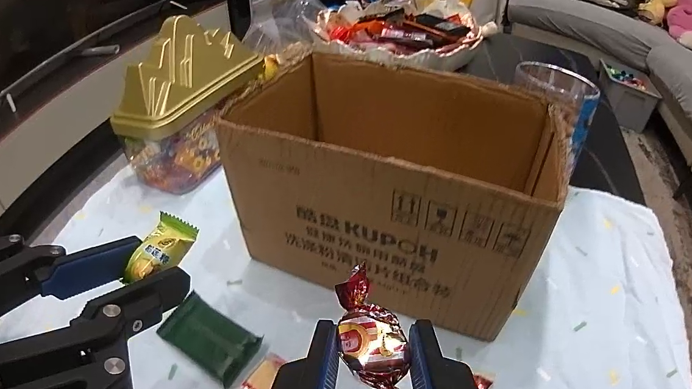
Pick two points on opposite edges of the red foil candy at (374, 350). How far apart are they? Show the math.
Real span ≈ 1.9 cm
Opposite edges: (346, 364), (405, 337)
Span in the image = √((405 − 346)² + (364 − 337)²) = 65 px
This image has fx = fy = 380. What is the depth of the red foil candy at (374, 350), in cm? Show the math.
Depth = focal length × real span ÷ span in the image = 380 × 1.9 ÷ 65 = 11.1 cm
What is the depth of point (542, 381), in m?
0.260
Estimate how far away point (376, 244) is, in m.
0.254
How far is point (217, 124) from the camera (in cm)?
23.7
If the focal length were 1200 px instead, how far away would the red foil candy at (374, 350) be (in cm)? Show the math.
Depth = focal length × real span ÷ span in the image = 1200 × 1.9 ÷ 65 = 35.1 cm
